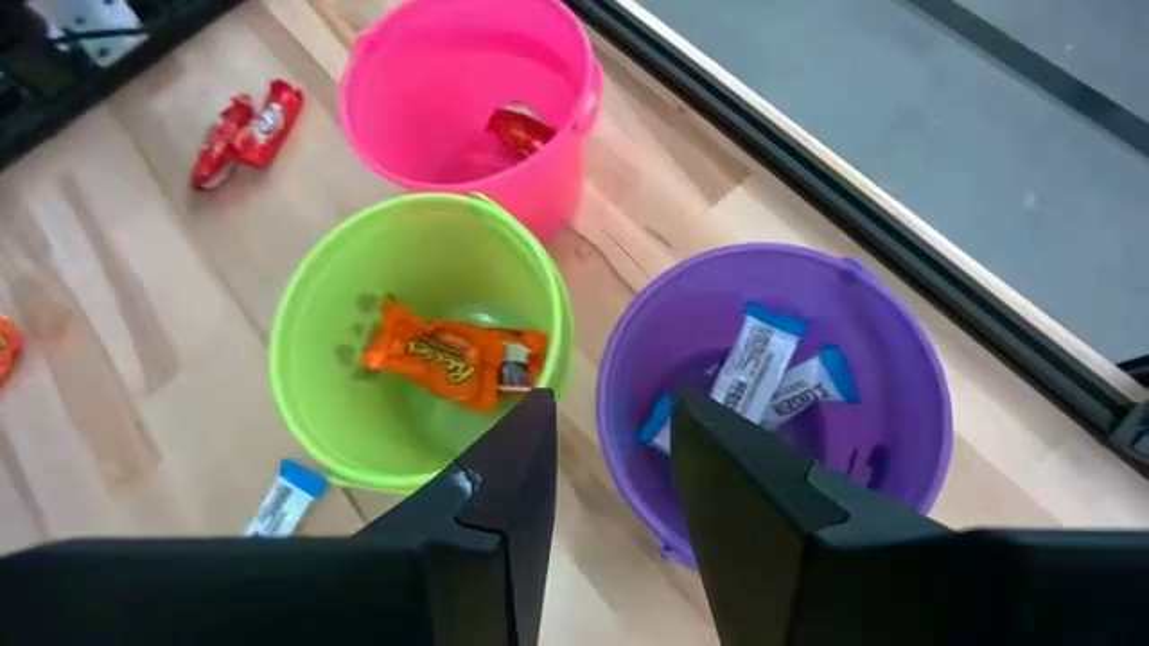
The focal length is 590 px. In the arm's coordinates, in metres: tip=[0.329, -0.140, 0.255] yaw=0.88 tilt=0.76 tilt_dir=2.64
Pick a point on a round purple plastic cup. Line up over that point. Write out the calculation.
Round purple plastic cup: at (880, 440)
Where the gripper would land: (661, 500)
Offset right in the picture ≈ 0.108 m
Offset up in the picture ≈ 0.028 m
Picture right, in the arm's axes = (cos(yaw), sin(yaw)) = (cos(0.88), sin(0.88)) = (0.637, 0.771)
Picture up, in the arm's axes = (-sin(yaw), cos(yaw)) = (-0.771, 0.637)
Move = offset right × picture right + offset up × picture up = 0.108 × (0.637, 0.771) + 0.028 × (-0.771, 0.637) = (0.047, 0.101) m
Target = tip + move = (0.329, -0.140) + (0.047, 0.101) = (0.376, -0.039) m
Length of the move = √(0.047² + 0.101²) = 0.111 m
Lined up before the move (within 0.02 m)? 0.111 ≥ 0.02, so no
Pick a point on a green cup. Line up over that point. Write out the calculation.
Green cup: at (437, 250)
Where the gripper would land: (661, 500)
Offset right in the picture ≈ -0.122 m
Offset up in the picture ≈ 0.142 m
Picture right, in the arm's axes = (cos(yaw), sin(yaw)) = (cos(0.88), sin(0.88)) = (0.637, 0.771)
Picture up, in the arm's axes = (-sin(yaw), cos(yaw)) = (-0.771, 0.637)
Move = offset right × picture right + offset up × picture up = -0.122 × (0.637, 0.771) + 0.142 × (-0.771, 0.637) = (-0.187, -0.004) m
Target = tip + move = (0.329, -0.140) + (-0.187, -0.004) = (0.142, -0.144) m
Length of the move = √((-0.187)² + (-0.004)²) = 0.187 m
Lined up before the move (within 0.02 m)? 0.187 ≥ 0.02, so no
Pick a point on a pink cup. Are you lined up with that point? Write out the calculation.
Pink cup: at (460, 56)
Where the gripper would land: (661, 500)
Offset right in the picture ≈ -0.117 m
Offset up in the picture ≈ 0.283 m
Picture right, in the arm's axes = (cos(yaw), sin(yaw)) = (cos(0.88), sin(0.88)) = (0.637, 0.771)
Picture up, in the arm's axes = (-sin(yaw), cos(yaw)) = (-0.771, 0.637)
Move = offset right × picture right + offset up × picture up = -0.117 × (0.637, 0.771) + 0.283 × (-0.771, 0.637) = (-0.293, 0.090) m
Target = tip + move = (0.329, -0.140) + (-0.293, 0.090) = (0.036, -0.050) m
Length of the move = √((-0.293)² + 0.090²) = 0.307 m
Lined up (within 0.02 m)? 0.307 ≥ 0.02, so no
